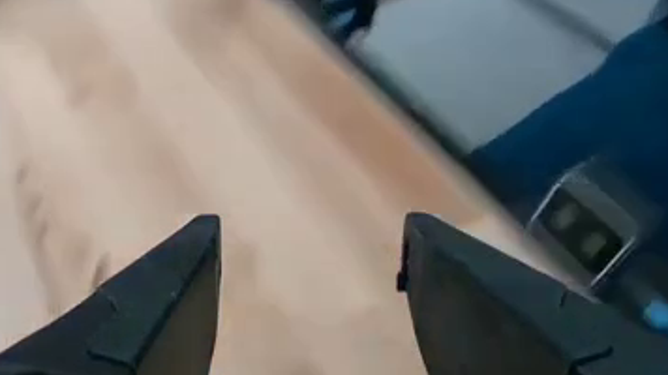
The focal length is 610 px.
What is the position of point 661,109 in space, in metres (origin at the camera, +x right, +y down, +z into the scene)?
(0.351, -0.086, 0.693)

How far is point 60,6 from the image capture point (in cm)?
43.6

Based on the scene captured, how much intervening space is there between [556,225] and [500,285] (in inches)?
10.29

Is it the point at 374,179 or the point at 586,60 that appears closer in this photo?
the point at 374,179

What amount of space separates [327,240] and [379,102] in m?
0.121

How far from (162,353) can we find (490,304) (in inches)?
1.56

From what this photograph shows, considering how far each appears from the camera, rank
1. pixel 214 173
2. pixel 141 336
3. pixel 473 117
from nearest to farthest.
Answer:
pixel 141 336
pixel 214 173
pixel 473 117

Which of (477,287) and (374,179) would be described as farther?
(374,179)

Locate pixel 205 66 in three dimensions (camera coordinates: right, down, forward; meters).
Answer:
(-0.090, -0.084, 0.410)

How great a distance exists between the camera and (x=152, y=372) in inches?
2.42

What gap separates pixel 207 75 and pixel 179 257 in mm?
339

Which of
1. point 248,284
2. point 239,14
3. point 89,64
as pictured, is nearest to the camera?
point 248,284

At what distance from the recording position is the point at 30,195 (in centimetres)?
32.1

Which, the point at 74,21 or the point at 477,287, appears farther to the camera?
the point at 74,21

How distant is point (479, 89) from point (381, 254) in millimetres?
1406

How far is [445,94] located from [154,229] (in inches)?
54.68

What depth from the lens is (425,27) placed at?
1816 mm

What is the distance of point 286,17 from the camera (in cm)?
46.1

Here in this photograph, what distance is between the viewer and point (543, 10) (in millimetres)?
1953

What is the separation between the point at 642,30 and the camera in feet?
2.495

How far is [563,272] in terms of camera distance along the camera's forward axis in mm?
332

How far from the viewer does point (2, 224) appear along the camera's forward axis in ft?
1.006

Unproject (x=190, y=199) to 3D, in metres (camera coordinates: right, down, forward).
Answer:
(-0.080, 0.007, 0.335)
